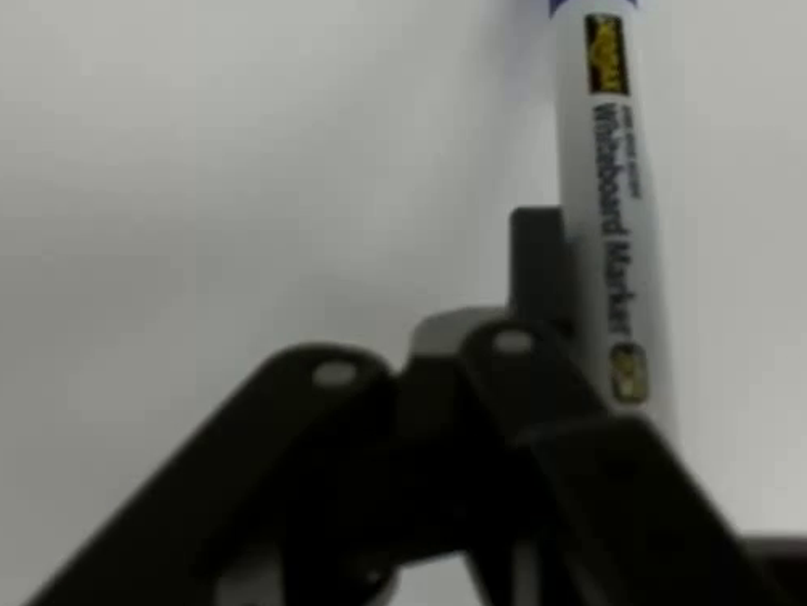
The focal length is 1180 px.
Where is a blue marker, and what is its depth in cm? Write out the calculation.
Location: (602, 137)
Opposite edges: (560, 163), (646, 155)
Size in the image = √((646 - 560)² + (163 - 155)²) = 86 px
Physical size ≈ 1.3 cm
Distance = focal length · physical size / size in the image = 1180 · 1.3 / 86 = 17.8 cm
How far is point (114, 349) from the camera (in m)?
0.189
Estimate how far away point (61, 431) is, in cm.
18.5
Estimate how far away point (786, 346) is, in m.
0.240
